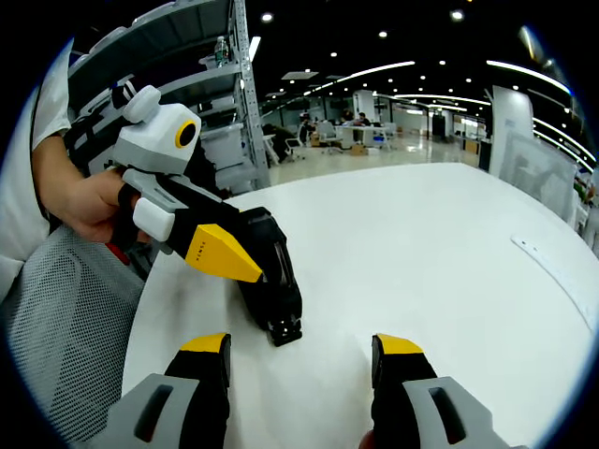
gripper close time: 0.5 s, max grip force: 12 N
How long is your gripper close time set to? The gripper close time is set to 0.5 s.
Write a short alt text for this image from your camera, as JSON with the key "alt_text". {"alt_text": "Fisheye view of a hand holding a black, grey and yellow device over a white table, with gripper jaws in the foreground and an open office behind"}
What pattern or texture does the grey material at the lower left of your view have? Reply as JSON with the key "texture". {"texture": "mesh"}
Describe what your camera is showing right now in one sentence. Past two gripper jaws with yellow tips, a person's hand holds a grey, black and yellow device over a mostly bare white table, with shelving on the left and people at desks in the background.
I'd like the distance from the camera to pixel (424, 159). Use centimetres. ~318 cm
Compute the depth difference, pixel (308, 137) minus pixel (386, 142). Use centimetres. ~88 cm
nearer the camera? pixel (324, 240) or the tape measure at (272, 285) the tape measure at (272, 285)
